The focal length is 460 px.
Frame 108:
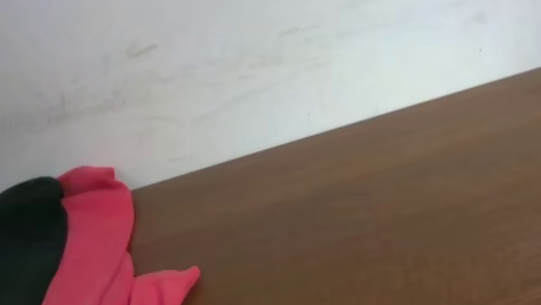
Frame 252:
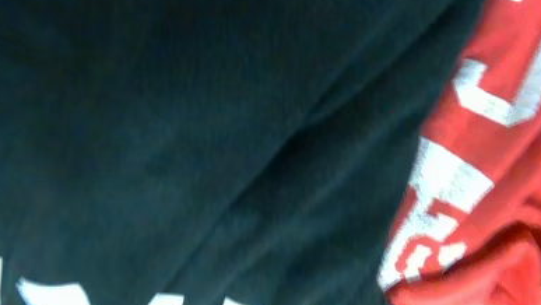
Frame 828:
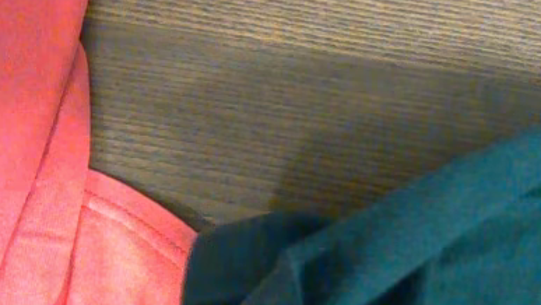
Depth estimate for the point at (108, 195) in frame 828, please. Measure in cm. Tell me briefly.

I'd say 18.8 cm.

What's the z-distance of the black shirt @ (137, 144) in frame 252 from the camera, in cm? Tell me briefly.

14.0 cm, roughly.

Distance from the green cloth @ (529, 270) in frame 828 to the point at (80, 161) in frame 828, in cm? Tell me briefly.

It comes to 18.6 cm.

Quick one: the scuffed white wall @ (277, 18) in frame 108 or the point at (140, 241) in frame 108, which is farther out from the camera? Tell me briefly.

The scuffed white wall @ (277, 18) in frame 108 is the farther one.

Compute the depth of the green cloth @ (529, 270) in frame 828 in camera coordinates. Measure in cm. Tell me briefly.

Around 17.2 cm.

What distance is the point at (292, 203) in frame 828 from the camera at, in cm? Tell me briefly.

Estimated at 18.5 cm.

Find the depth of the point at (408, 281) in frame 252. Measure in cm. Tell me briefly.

Somewhere near 15.1 cm.

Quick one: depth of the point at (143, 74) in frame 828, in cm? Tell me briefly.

I'd estimate 19.7 cm.

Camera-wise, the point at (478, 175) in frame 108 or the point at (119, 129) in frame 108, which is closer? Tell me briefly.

The point at (478, 175) in frame 108 is nearer.

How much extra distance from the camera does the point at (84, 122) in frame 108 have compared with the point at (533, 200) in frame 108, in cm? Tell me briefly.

It's 20.1 cm farther away.

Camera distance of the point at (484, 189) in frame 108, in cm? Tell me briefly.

Somewhere near 42.0 cm.

